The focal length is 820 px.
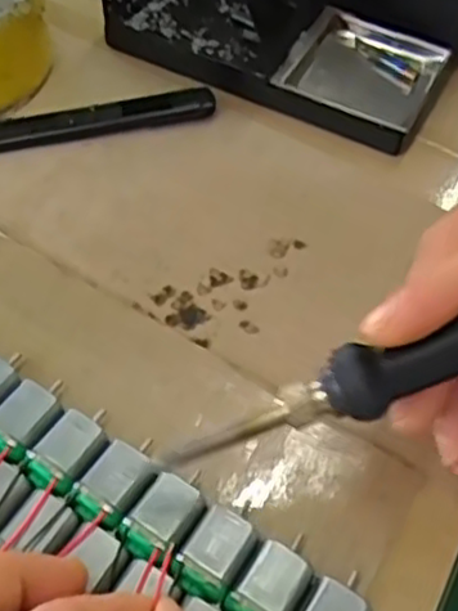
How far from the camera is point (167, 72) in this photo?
1.309 ft

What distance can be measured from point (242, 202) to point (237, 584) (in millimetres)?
162

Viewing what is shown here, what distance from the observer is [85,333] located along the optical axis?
12.23 inches

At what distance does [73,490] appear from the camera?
10.37 inches

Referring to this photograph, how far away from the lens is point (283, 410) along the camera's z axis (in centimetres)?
24.0

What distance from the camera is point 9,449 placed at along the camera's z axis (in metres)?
0.27

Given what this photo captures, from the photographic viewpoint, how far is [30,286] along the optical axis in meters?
0.32

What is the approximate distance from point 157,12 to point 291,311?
0.20m

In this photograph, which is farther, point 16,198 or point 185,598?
point 16,198

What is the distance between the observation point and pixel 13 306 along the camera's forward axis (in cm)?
31.5

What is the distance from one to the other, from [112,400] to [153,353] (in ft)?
0.08

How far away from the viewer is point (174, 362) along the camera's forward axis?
0.31m

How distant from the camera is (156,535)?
25.6 cm

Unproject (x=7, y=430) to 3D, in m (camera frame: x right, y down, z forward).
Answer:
(-0.074, 0.041, 0.271)

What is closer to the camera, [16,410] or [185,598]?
[185,598]

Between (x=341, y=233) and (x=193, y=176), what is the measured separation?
0.227ft

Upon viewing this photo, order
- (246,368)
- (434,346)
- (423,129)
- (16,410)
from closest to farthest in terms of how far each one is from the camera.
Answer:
(434,346), (16,410), (246,368), (423,129)

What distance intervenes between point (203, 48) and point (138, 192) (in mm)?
107

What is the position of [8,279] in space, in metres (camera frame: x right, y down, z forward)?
(-0.088, -0.010, 0.322)

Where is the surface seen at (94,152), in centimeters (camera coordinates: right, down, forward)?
(-6.1, -6.9, 36.2)

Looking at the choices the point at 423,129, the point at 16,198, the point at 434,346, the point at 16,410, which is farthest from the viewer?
the point at 423,129

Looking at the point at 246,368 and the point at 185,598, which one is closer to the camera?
the point at 185,598

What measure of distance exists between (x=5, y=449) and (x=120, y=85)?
20.7cm
